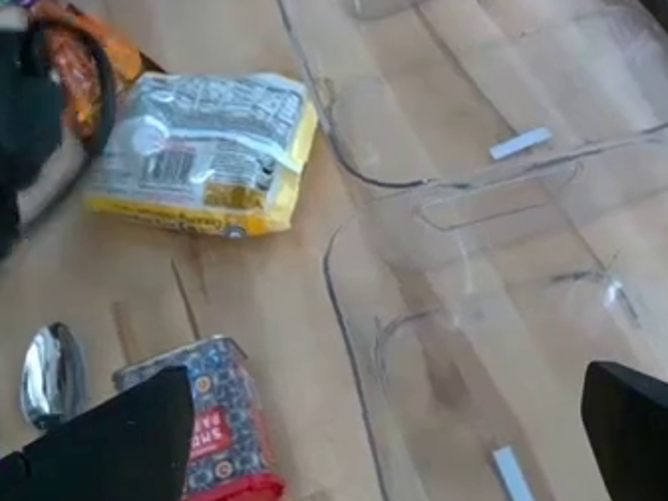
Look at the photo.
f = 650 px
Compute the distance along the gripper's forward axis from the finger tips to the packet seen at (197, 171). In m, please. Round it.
The packet seen at (197, 171) lies ahead of the gripper tips, along the gripper axis, by 0.28 m.
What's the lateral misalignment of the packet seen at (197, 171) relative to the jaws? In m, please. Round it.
Laterally, the packet seen at (197, 171) lies away from the gripper tips by 0.10 m left.
